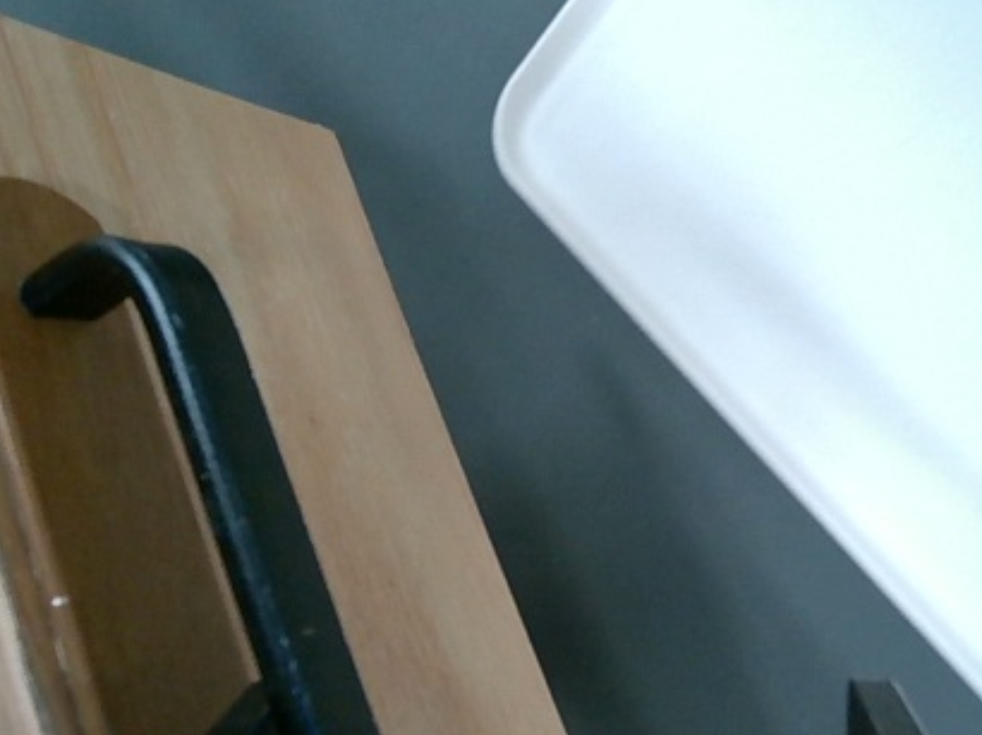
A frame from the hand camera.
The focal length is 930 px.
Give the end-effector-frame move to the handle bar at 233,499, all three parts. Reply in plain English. 4.7cm left, 3.8cm up and 1.7cm back from the fingertips.
